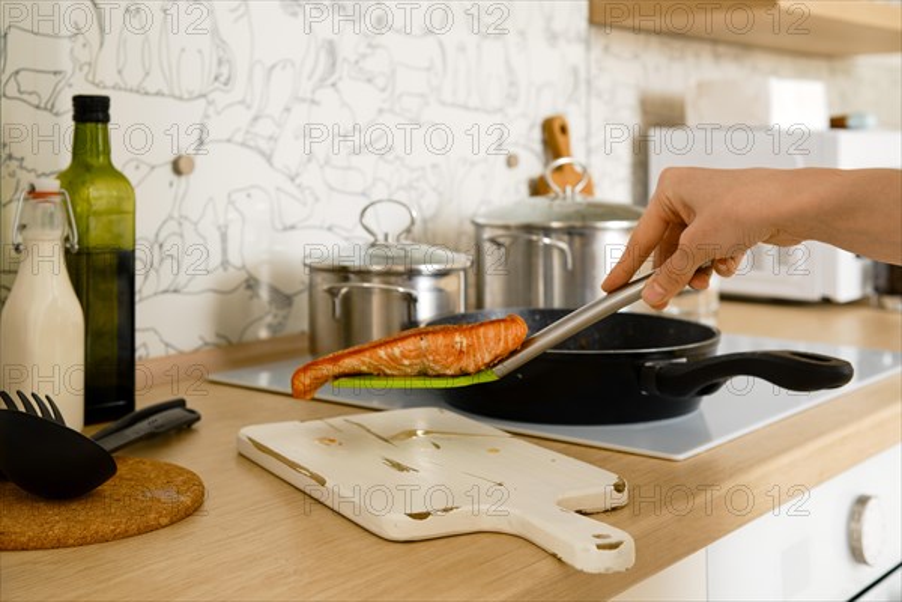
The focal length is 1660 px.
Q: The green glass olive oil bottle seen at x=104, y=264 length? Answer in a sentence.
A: That's around 0.9ft.
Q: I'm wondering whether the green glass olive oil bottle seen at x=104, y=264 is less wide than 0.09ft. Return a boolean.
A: False
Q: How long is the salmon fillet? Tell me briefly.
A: 0.6ft or so.
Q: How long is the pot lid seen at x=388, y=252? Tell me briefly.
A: Roughly 0.5ft.
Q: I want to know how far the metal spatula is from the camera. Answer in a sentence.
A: Its depth is about 4.4ft.
